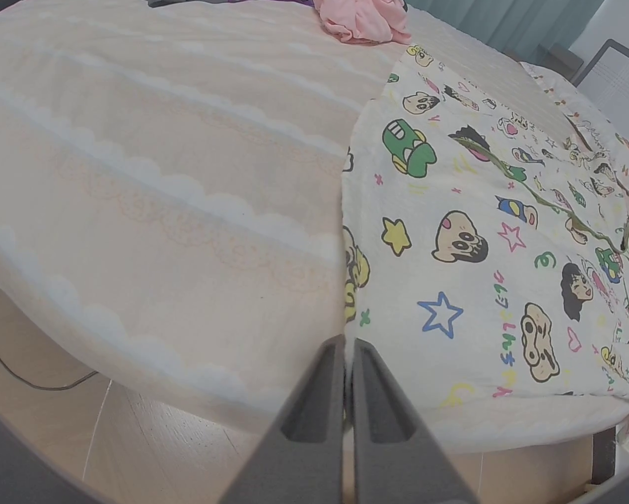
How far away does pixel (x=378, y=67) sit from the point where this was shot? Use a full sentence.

Judging by eye, pixel (x=378, y=67) is 26.0 centimetres from the camera.

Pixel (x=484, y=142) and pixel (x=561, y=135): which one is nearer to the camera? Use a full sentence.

Comparing how far pixel (x=484, y=142) and pixel (x=561, y=135) are from the camera, the nearer is pixel (x=484, y=142).

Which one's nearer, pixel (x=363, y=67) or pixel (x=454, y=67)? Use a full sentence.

Weighing pixel (x=363, y=67) against pixel (x=454, y=67) for camera distance, the nearer is pixel (x=363, y=67).

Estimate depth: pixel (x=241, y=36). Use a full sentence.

Looking through the camera, pixel (x=241, y=36) is about 23.2 centimetres away.

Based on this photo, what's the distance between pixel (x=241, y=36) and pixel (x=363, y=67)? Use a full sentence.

The segment joining pixel (x=241, y=36) and pixel (x=363, y=67) has a length of 15.1 centimetres.

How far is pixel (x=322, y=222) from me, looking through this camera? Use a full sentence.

In this image, the depth of pixel (x=322, y=222) is roughly 13.7 centimetres.

